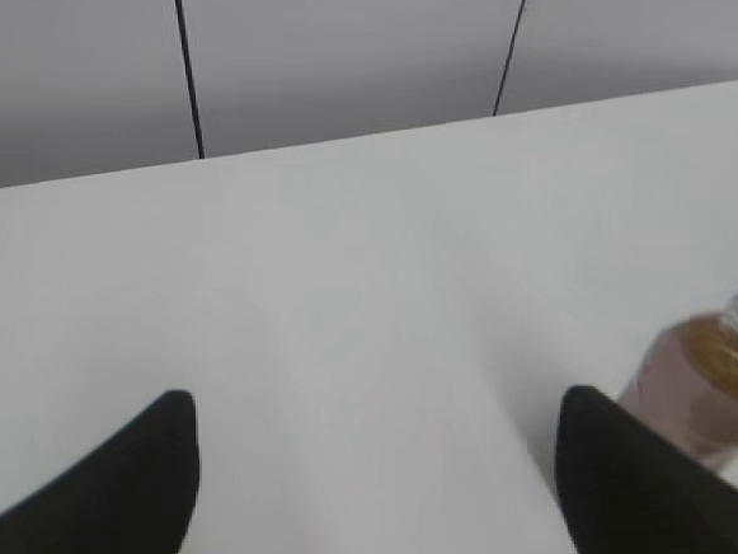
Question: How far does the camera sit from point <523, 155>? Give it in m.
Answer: 0.689 meters.

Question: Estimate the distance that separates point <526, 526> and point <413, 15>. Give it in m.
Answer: 0.517 meters.

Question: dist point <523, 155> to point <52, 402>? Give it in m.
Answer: 0.514 meters.

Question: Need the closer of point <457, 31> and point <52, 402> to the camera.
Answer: Point <52, 402>.

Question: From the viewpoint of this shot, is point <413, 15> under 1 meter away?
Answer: Yes.

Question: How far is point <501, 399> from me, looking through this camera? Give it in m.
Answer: 0.473 meters.

